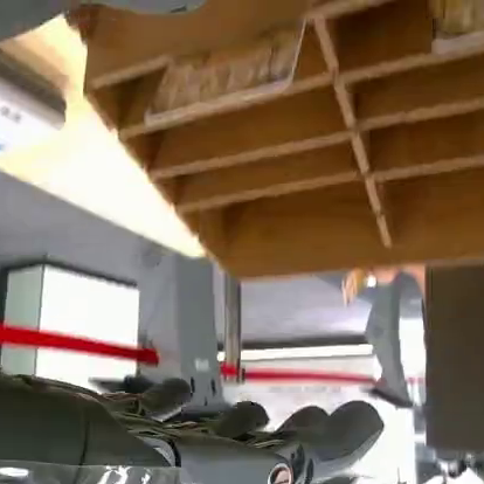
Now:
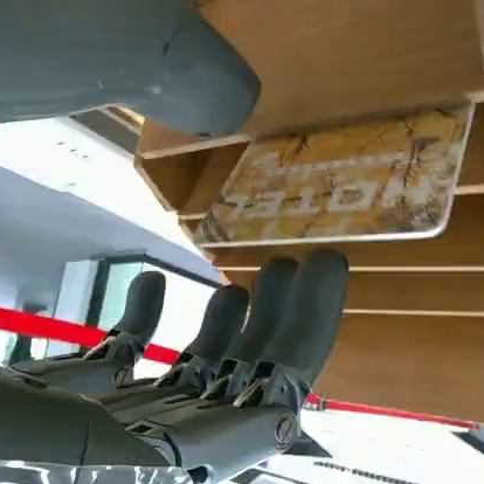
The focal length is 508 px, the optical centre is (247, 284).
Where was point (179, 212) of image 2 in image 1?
[120, 127]
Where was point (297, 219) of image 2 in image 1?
[210, 93]
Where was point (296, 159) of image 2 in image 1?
[205, 65]
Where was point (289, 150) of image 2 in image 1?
[199, 62]
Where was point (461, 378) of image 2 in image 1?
[335, 243]
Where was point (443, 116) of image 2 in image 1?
[289, 31]
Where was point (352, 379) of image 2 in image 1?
[260, 261]
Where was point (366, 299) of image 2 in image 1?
[261, 184]
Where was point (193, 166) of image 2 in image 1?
[125, 95]
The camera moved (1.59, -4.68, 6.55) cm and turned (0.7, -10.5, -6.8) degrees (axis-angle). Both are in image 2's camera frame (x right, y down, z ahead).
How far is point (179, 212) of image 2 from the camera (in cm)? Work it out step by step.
Match in image 1: (120, 127)
Lens distortion: small
Corrected for the turn = (120, 127) rotated by (-0.7, 10.5, 6.8) degrees = (234, 129)
Disparity in y = 129 - 212 = -83 px
Pixels from centre = 129 - 284 = -155 px
Depth = (focal length * move down - pixels from centre * move ahead) / disparity = (508 * (-4.68) - (-155) * 6.55) / (-83) = (-2377.44 - (-1015.25)) / (-83) = -1362.19 / (-83) = 16.4 cm
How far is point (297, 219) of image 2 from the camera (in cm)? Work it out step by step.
Match in image 1: (210, 93)
Lens distortion: small
Corrected for the turn = (210, 93) rotated by (-0.7, 10.5, 6.8) degrees = (326, 101)
Disparity in y = 101 - 219 = -118 px
Pixels from centre = 101 - 284 = -183 px
Depth = (focal length * move down - pixels from centre * move ahead) / disparity = (508 * (-4.68) - (-183) * 6.55) / (-118) = (-2377.44 - (-1198.65)) / (-118) = -1178.79 / (-118) = 10.0 cm
